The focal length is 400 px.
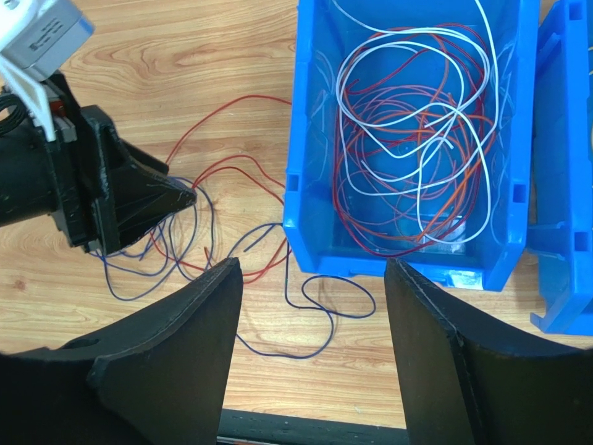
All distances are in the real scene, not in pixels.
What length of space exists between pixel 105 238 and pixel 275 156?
0.588ft

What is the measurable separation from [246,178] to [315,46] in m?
0.158

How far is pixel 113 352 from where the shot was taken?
0.219 ft

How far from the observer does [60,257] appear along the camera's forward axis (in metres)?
0.463

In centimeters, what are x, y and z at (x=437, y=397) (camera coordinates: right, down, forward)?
(3.0, 3.7, 8.4)

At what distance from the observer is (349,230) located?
0.331 m

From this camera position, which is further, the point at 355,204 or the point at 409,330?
the point at 355,204

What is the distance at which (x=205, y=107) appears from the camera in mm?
415

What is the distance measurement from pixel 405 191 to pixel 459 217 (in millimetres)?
51

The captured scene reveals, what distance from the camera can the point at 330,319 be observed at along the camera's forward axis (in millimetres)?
372

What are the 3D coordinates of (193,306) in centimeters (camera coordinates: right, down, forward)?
(-2.5, 2.1, 9.8)

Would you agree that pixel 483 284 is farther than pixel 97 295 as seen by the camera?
No

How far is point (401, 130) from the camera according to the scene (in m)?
0.341

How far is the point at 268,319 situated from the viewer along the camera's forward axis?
39.0 centimetres

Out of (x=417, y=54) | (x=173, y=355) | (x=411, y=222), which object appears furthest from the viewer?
(x=411, y=222)

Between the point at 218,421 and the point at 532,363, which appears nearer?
the point at 532,363

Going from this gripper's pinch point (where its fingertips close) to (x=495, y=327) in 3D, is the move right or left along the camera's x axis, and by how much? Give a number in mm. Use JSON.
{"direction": "right", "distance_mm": 35}

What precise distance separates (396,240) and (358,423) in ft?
0.565

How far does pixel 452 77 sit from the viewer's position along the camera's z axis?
0.334m

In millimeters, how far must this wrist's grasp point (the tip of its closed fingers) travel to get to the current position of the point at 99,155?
161

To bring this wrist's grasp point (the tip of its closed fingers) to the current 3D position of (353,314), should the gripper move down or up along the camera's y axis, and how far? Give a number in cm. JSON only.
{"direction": "down", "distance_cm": 6.9}

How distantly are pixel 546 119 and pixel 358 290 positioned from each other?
204 millimetres

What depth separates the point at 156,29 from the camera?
435mm

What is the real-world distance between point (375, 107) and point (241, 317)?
0.238m

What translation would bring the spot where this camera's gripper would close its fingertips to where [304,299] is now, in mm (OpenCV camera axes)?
(3, 57, 231)

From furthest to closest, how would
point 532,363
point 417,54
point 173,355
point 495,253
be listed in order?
point 417,54 → point 495,253 → point 173,355 → point 532,363

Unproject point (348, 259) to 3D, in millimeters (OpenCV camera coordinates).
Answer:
(42, 29, 312)
